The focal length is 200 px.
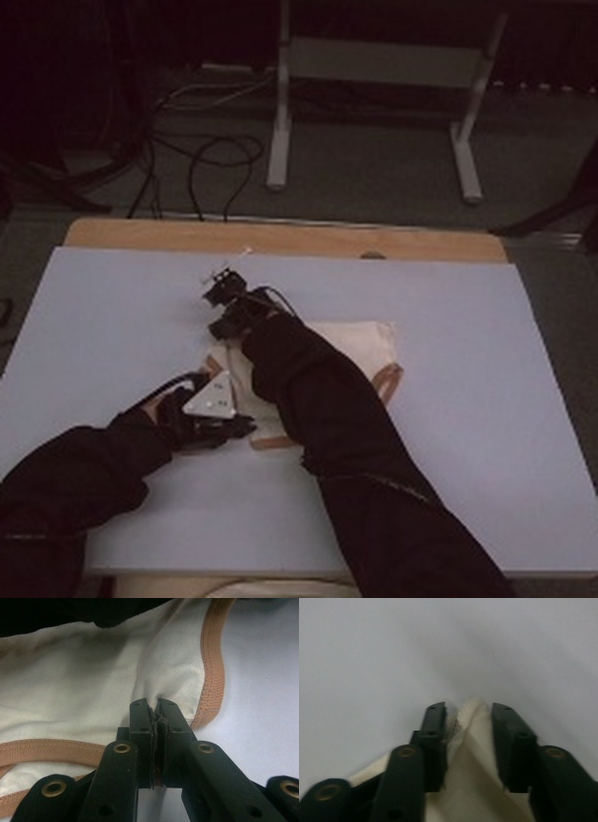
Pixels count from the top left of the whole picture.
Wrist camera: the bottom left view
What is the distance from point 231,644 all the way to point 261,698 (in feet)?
0.137

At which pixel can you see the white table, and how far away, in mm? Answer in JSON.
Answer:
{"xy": [279, 691], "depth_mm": 118}

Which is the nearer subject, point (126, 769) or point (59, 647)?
point (126, 769)

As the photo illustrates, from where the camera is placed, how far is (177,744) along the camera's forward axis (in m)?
0.078

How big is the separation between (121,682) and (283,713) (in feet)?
0.311

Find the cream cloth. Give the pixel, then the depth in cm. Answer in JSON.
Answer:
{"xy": [50, 700], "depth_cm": 13.1}

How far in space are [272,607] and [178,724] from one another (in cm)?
12.5

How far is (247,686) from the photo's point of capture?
120 millimetres

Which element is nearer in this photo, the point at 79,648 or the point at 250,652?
the point at 250,652

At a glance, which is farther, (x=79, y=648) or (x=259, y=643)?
(x=79, y=648)

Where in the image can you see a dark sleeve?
(28,614)

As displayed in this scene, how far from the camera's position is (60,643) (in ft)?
0.513

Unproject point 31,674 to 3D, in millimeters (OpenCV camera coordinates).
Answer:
(-89, -26, 146)

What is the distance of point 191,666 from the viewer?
113 mm

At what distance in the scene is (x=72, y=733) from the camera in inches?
4.48

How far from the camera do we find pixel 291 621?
0.141 m

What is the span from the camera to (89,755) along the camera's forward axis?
0.100m

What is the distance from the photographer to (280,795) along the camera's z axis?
5.6 cm

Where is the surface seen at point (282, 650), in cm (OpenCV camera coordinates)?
(8.1, -3.6, 13.1)

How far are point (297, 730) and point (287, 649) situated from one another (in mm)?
54
